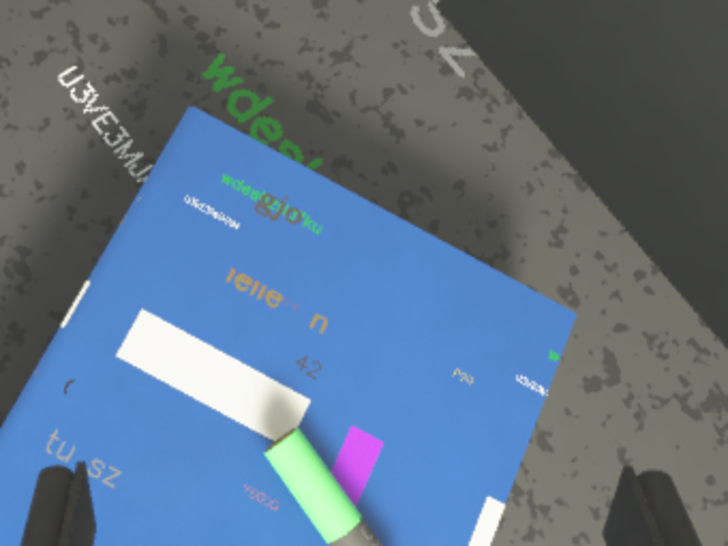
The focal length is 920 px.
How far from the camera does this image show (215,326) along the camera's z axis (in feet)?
0.771

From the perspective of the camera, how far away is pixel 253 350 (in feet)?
0.776

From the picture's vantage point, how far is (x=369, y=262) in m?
0.251

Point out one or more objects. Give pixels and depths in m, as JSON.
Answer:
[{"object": "book", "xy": [191, 412], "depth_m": 0.229}, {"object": "battery", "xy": [335, 517], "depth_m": 0.223}]

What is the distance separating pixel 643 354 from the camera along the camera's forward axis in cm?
30.3

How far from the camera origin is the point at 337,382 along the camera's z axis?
0.241 m

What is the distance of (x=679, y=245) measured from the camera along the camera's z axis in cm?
87.6

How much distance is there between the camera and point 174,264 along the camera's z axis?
0.235 metres
